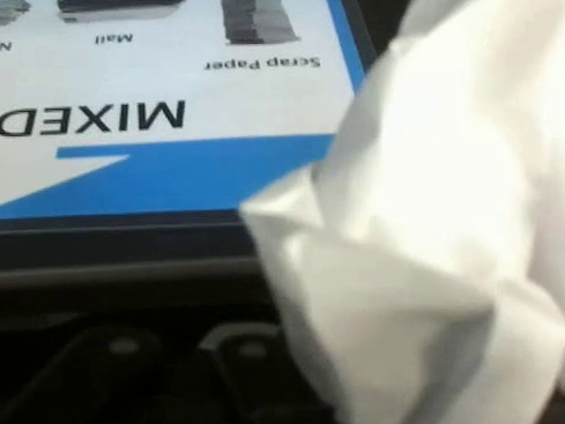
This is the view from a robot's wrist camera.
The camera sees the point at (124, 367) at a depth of 12.0 cm.
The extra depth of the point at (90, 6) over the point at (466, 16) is 27.3 cm.
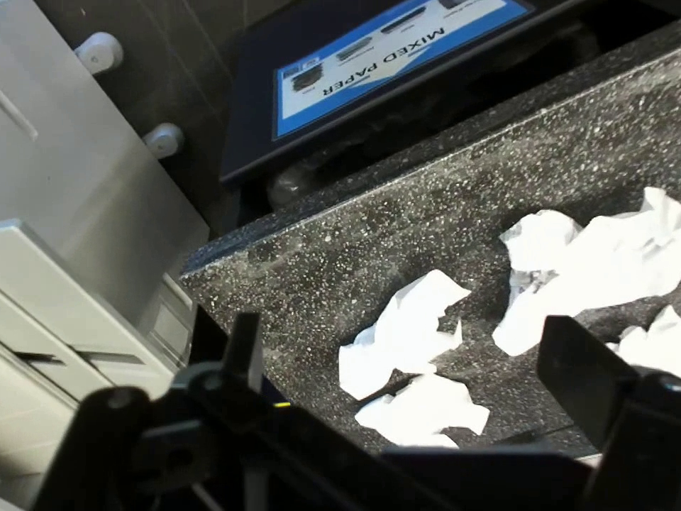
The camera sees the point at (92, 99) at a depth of 109.4 cm.
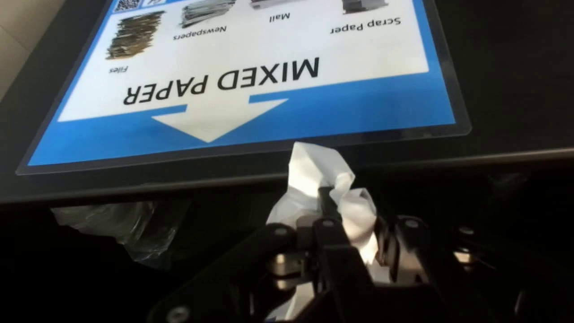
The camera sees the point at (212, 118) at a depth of 21.6 cm.
